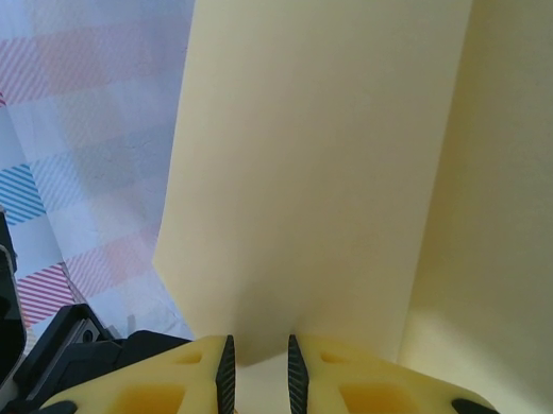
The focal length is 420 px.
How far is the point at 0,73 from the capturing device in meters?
0.476

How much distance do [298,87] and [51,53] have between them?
9.74 inches

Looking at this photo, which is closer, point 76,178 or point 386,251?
point 386,251

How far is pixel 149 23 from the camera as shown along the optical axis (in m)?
0.151

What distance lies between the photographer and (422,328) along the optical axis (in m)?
0.102

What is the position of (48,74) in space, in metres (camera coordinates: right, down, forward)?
(-0.167, -0.097, 0.294)

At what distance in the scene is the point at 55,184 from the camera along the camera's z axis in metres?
0.437

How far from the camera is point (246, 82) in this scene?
100 mm

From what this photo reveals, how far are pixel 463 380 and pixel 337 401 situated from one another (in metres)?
0.050

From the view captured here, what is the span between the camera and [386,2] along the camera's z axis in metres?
0.078

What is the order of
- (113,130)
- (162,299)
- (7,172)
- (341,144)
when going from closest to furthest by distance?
(341,144) < (113,130) < (162,299) < (7,172)

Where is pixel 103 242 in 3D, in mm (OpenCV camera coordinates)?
(-147, 30, 349)

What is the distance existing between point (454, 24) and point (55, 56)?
267mm

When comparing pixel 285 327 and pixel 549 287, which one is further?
pixel 285 327

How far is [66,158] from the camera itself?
13.64 inches

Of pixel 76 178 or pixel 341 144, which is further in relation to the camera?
pixel 76 178

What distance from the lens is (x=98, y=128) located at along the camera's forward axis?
24.6cm

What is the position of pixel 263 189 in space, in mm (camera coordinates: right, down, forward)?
(-3, -4, 102)

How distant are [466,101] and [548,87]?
1.3 centimetres

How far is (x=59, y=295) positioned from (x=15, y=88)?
390 mm

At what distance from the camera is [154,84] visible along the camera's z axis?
0.544ft

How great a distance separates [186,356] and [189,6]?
0.104 m

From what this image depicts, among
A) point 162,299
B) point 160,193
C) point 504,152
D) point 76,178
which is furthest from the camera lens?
point 76,178
